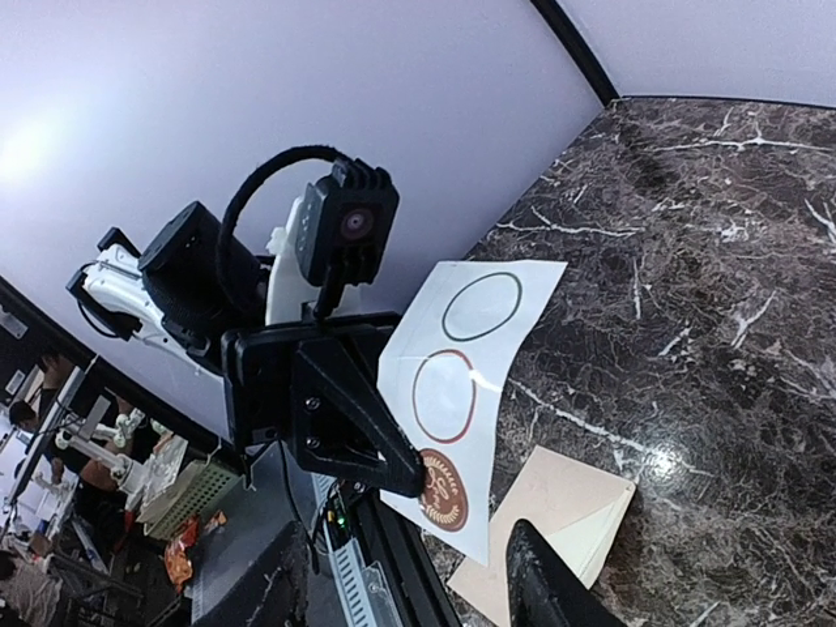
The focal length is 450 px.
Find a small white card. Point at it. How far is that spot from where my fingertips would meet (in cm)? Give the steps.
Where the fingertips would meet: pixel (407, 541), depth ≈ 9.4 cm
Small white card: pixel (448, 355), depth ≈ 15.1 cm
Ahead = object depth - fingertip depth = 15.1 - 9.4 = 5.7 cm
Right of the fingertips ≈ 1.4 cm
Down from the fingertips ≈ -3.8 cm
Total distance = sqrt(ahead^2 + right^2 + down^2) = sqrt(5.7^2 + 1.4^2 + (-3.8)^2) = 7.0 cm
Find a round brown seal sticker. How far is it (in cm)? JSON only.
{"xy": [442, 499], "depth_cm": 15.0}
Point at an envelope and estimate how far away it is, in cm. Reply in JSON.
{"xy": [576, 503], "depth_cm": 33.9}
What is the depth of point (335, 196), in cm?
17.0
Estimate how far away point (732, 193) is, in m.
0.400
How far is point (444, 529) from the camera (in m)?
0.150
